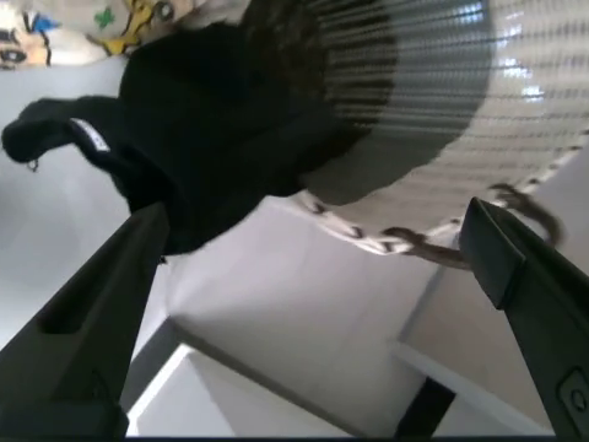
i need the depth for the spot at pixel [496, 128]
Measure in centimetres. Roughly is fine. Use a full sentence.
=> From the lens, the spot at pixel [496, 128] is about 48 cm away.
I'm trying to tell which is farther from the camera, the spot at pixel [350, 276] or the spot at pixel [350, 95]. Use a full sentence.
=> Between the spot at pixel [350, 276] and the spot at pixel [350, 95], the object deeper in the scene is the spot at pixel [350, 276].
what's the real distance the spot at pixel [350, 276] to the spot at pixel [350, 95]
Measure in centimetres. Roughly is fine. Use a full sentence.
=> Measured point to point, the spot at pixel [350, 276] and the spot at pixel [350, 95] are 42 cm apart.
Check: the spot at pixel [562, 120] nearer than 30 cm to camera? True or false?
=> false
Is the spot at pixel [563, 213] at less than 200 cm from the camera? True or false?
=> true
